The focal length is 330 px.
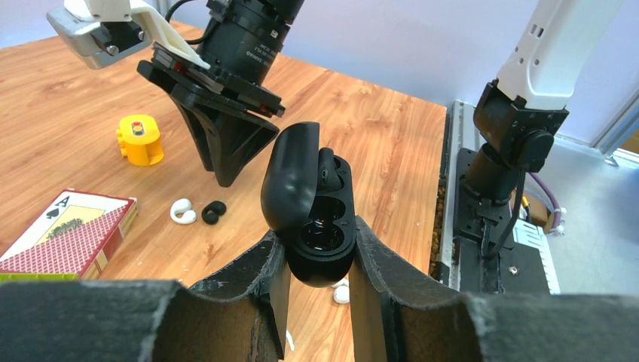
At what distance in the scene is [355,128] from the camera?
1.722 ft

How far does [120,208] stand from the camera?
29.7 cm

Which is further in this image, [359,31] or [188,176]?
[359,31]

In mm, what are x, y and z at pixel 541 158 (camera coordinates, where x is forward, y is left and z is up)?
(366, -245, 29)

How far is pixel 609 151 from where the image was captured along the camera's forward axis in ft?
2.035

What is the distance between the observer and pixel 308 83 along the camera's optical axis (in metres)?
0.622

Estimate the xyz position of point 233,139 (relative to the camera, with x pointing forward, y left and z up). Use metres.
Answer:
(0.285, 0.080, 0.038)

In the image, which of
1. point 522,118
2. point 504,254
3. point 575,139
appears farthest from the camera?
point 575,139

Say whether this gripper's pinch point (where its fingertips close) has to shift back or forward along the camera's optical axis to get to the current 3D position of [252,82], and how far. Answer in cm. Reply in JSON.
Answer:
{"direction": "forward", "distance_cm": 10.8}

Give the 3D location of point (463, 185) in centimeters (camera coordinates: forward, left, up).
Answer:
(44.0, -18.7, -0.2)

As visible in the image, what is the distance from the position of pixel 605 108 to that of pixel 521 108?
41.5 centimetres

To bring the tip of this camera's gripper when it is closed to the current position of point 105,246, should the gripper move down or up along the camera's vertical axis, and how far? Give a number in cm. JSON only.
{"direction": "down", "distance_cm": 3.5}

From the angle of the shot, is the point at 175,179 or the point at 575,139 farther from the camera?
the point at 575,139

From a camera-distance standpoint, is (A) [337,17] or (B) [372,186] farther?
(A) [337,17]

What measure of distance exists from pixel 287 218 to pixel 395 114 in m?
0.531

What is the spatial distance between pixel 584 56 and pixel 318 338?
0.355 metres

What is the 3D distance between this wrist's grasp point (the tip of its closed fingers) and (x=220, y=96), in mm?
134

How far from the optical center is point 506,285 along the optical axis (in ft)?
0.270

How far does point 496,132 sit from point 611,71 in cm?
39.5

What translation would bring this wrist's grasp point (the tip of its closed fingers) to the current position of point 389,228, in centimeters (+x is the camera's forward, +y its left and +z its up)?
(22.1, -7.5, -3.4)

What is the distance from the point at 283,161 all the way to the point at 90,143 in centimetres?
38.8

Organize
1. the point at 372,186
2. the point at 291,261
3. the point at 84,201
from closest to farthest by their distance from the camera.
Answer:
1. the point at 291,261
2. the point at 84,201
3. the point at 372,186

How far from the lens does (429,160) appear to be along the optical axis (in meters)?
0.497

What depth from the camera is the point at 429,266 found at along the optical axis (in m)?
0.361

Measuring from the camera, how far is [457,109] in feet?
2.158

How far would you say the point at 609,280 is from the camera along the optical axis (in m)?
0.372

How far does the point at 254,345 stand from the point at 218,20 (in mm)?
238
